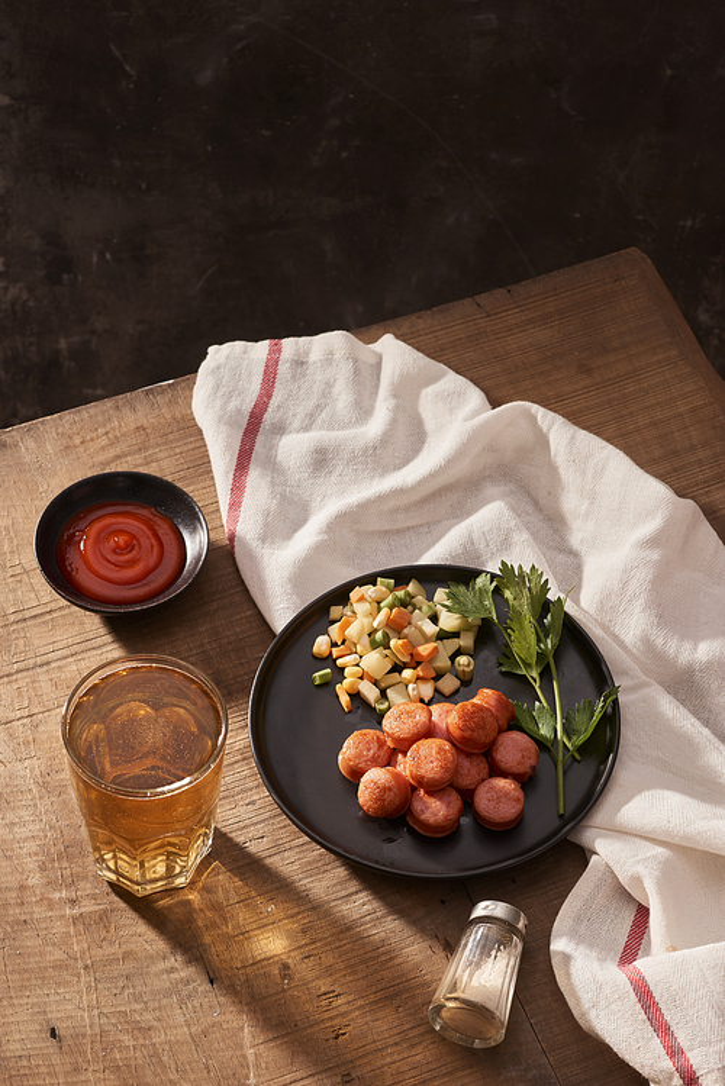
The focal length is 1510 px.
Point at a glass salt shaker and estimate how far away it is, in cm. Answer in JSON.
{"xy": [480, 977], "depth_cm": 77.1}
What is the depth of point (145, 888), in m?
0.811
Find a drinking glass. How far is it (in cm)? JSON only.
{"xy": [147, 769], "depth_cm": 78.4}
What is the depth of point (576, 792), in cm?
84.6
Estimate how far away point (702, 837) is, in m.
0.821
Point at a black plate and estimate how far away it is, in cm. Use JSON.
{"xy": [322, 731], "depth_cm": 87.5}
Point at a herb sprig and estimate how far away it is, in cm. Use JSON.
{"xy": [532, 657], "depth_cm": 87.8}
